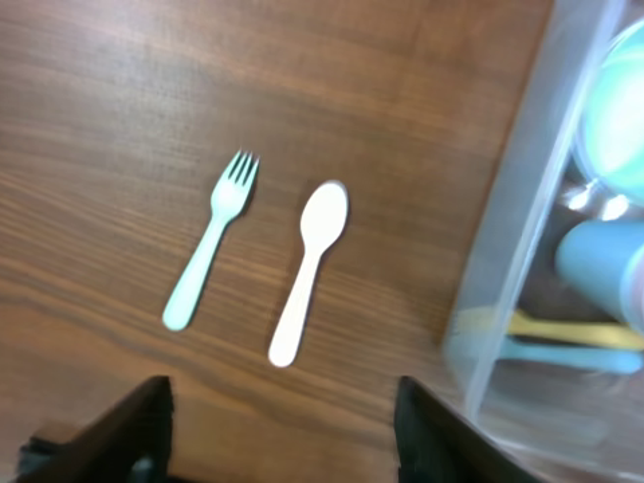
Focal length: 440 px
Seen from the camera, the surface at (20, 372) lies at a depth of 366 millimeters.
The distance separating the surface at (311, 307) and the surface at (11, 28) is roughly 320 millimeters.
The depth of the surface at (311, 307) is 361 millimeters.
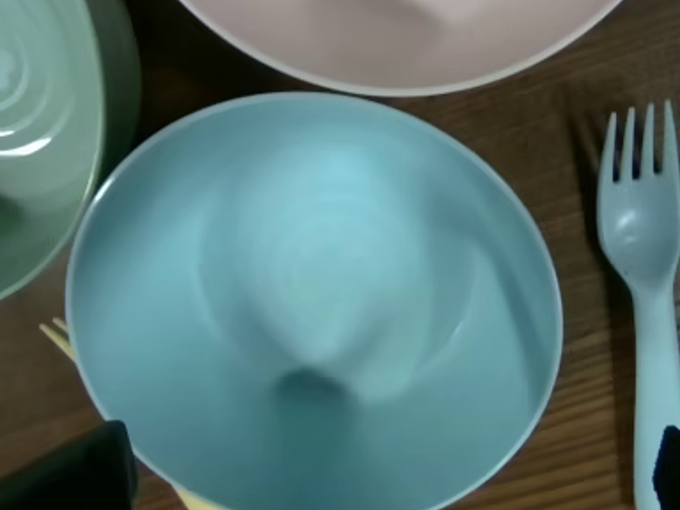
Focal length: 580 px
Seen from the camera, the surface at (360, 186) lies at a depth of 172 millimeters.
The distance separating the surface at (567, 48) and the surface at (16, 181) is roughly 169 millimeters.
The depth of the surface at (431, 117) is 165 millimeters.
